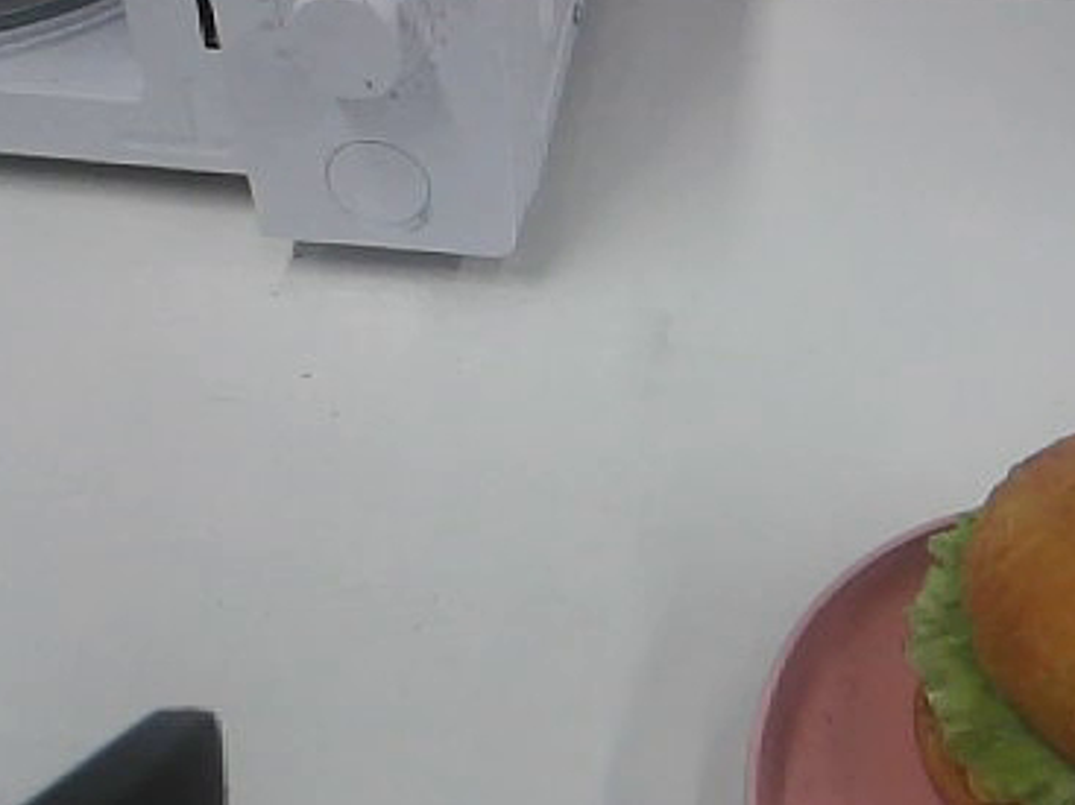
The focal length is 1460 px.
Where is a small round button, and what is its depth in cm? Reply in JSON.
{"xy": [379, 185], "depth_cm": 49.5}
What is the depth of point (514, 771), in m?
0.392
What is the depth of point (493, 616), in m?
0.427
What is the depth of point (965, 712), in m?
0.348
